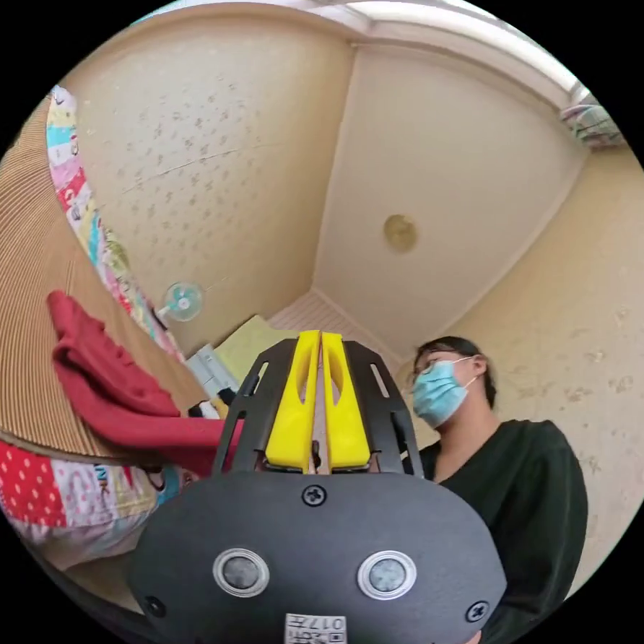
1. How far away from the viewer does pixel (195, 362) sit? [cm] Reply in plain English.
Pixel (195, 362) is at a depth of 284.5 centimetres.
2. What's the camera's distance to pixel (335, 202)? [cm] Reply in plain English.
The distance between the lens and pixel (335, 202) is 276.2 centimetres.
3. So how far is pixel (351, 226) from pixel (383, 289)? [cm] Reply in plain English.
Pixel (351, 226) and pixel (383, 289) sit about 109.9 centimetres from each other.
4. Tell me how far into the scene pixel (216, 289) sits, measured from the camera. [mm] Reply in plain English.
The z-distance from the camera to pixel (216, 289) is 2581 millimetres.
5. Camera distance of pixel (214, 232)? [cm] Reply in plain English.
Pixel (214, 232) lies at roughly 203.2 centimetres from the camera.
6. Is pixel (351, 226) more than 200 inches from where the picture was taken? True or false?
False
